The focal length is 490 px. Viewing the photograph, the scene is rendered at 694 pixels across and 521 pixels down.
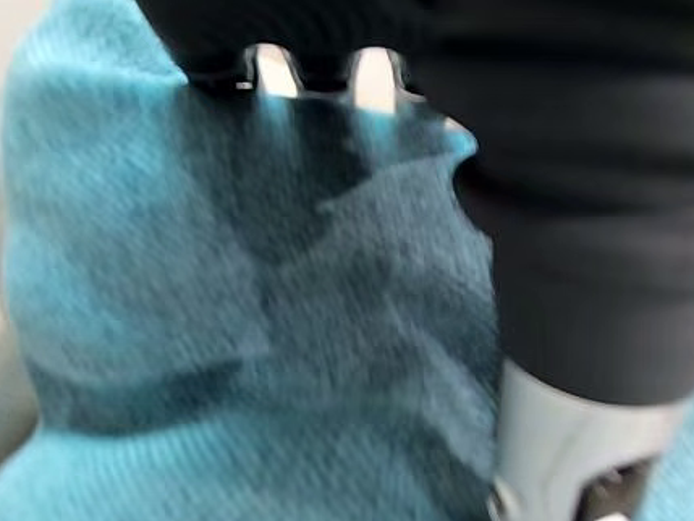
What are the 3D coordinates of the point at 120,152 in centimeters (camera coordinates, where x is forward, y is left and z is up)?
(10.0, 4.3, 2.0)

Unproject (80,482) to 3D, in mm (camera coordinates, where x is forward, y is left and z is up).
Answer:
(90, 48, -41)

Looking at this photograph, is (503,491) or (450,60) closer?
(450,60)

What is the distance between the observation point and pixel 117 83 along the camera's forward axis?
0.105 meters

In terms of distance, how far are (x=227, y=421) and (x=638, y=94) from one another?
8.0 centimetres

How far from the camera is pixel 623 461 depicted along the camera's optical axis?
2.53 inches

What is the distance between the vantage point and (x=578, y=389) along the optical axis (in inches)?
2.41

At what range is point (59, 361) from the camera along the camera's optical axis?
9.5cm

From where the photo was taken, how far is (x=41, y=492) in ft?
0.302

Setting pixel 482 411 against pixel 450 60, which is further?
pixel 482 411

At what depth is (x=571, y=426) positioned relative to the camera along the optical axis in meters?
0.065

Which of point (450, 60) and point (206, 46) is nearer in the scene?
point (450, 60)

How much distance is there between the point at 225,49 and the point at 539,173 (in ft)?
0.207

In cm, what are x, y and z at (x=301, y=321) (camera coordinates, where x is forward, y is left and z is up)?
(9.3, 0.8, -1.2)

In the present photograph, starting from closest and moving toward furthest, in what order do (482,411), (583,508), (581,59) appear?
(581,59) < (583,508) < (482,411)

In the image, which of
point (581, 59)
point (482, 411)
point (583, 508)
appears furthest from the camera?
point (482, 411)

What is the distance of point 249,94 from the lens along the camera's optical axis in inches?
4.19

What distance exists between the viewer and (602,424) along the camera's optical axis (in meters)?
0.062

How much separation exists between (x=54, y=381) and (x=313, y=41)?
0.077 m

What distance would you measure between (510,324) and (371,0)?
4.7 cm

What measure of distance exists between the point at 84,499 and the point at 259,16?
86 millimetres

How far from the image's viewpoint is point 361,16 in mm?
70

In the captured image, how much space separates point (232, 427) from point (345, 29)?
0.224ft
